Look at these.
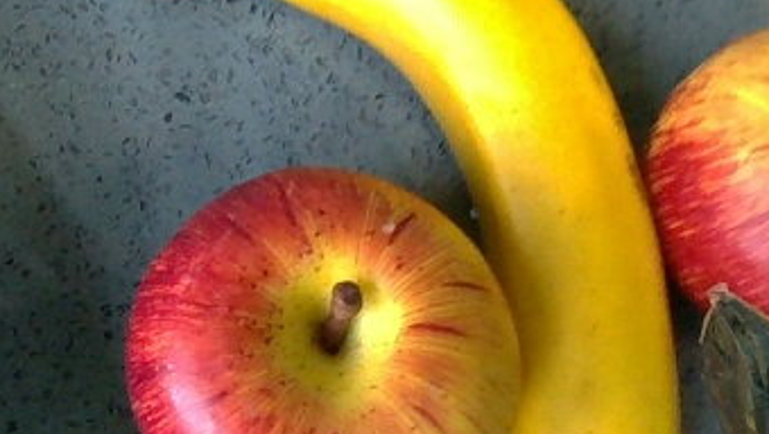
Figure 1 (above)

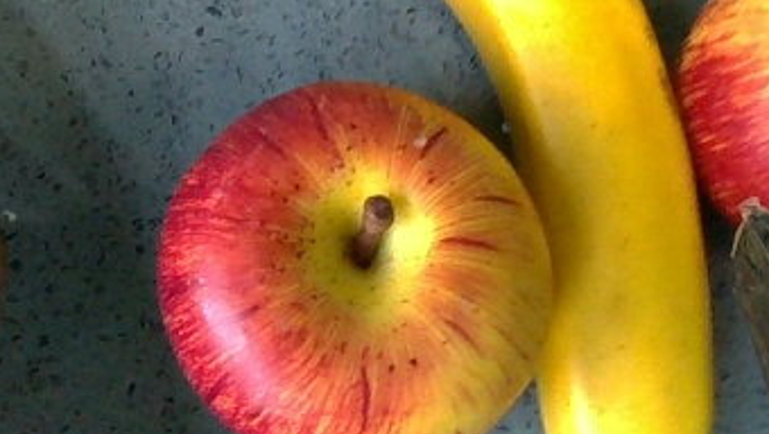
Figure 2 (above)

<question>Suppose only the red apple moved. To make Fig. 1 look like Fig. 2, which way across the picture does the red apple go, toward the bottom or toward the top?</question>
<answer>Toward the top.</answer>
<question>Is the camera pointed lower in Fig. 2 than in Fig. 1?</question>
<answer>Yes.</answer>
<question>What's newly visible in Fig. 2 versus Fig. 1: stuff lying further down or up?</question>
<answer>Down.</answer>
